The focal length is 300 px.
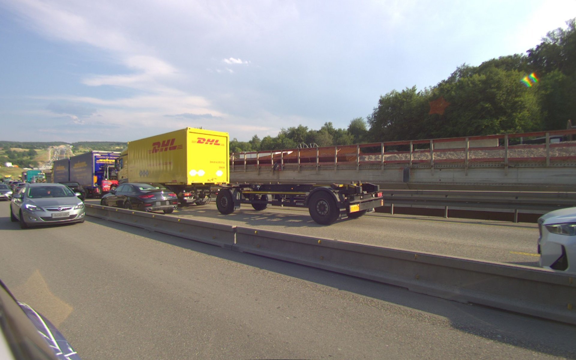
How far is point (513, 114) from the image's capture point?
5071 cm

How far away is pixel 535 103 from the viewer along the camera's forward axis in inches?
2070

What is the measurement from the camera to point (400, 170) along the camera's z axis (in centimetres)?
1755

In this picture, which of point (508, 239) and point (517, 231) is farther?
point (517, 231)

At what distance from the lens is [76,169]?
2898cm

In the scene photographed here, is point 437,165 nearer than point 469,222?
No

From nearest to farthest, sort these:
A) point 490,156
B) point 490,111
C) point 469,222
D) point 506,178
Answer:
point 469,222
point 506,178
point 490,156
point 490,111

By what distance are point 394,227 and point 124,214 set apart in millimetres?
8913

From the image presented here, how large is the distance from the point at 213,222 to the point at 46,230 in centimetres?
512

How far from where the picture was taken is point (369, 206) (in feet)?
31.4

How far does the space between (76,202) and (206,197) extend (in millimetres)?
6940

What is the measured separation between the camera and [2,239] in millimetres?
8005

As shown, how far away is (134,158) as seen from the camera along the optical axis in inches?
740

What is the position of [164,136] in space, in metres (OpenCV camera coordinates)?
(-6.41, -2.21, 16.09)

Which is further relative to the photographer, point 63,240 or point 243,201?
point 243,201

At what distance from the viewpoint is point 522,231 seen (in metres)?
7.69

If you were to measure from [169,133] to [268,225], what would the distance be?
9.00 metres

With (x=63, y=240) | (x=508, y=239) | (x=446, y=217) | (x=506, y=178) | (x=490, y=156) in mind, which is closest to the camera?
(x=508, y=239)

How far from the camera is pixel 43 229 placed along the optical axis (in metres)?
9.77

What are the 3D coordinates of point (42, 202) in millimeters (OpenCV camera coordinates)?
(-8220, 799, 10209)

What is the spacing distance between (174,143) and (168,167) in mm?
1392

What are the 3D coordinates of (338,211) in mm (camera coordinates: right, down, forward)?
(1744, 991, 9444)

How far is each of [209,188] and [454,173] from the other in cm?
1307
